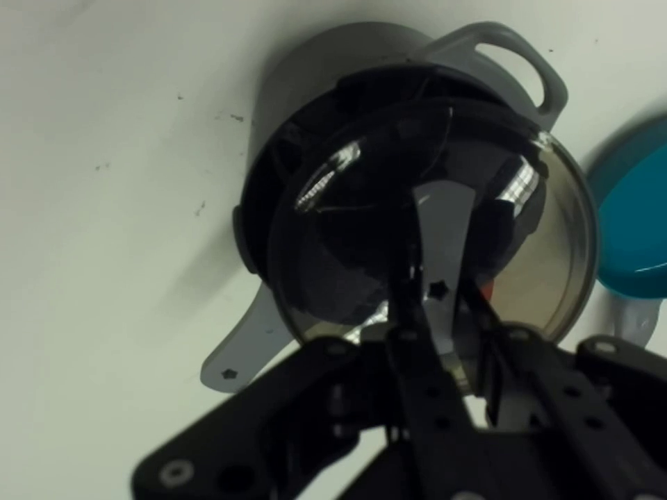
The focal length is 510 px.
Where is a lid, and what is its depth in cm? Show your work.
Pixel: (350, 214)
Edge pixels: (273, 219), (595, 219)
Size in pixels = 595 - 273 = 322 px
Actual size ≈ 10.6 cm
Distance = focal length * actual size / size in pixels = 510 * 10.6 / 322 = 16.8 cm
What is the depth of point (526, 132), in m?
0.153
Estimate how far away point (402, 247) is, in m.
0.164
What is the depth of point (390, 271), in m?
0.167
